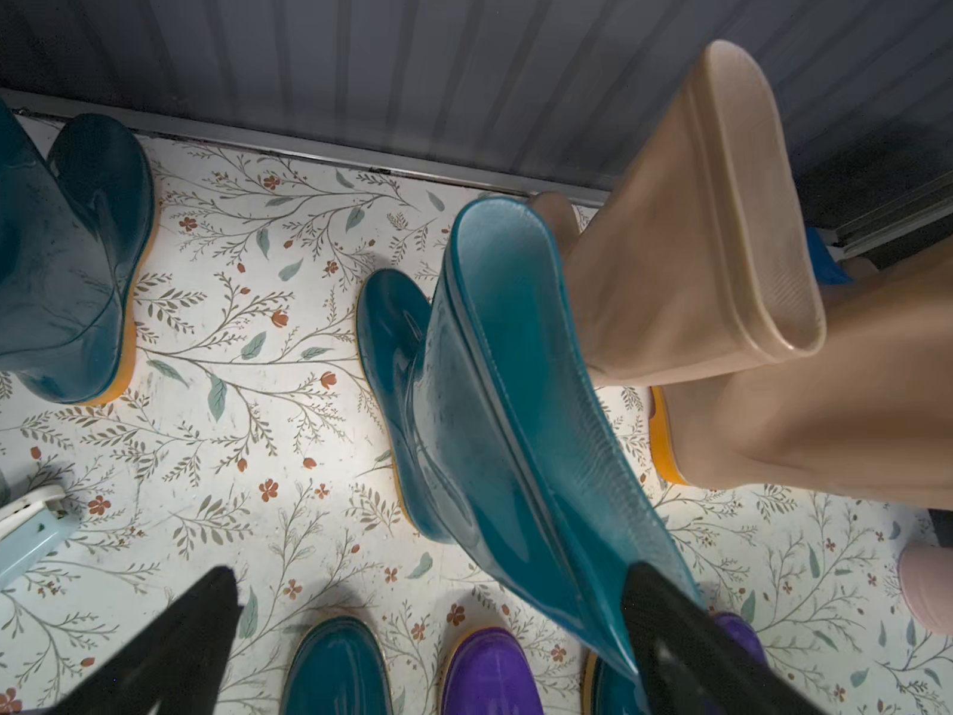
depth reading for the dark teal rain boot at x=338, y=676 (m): 0.291
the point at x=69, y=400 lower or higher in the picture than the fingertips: higher
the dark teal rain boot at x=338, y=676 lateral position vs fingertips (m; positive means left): +0.064
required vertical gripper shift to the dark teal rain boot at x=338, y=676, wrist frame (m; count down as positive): +0.238
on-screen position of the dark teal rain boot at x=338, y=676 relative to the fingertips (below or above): below
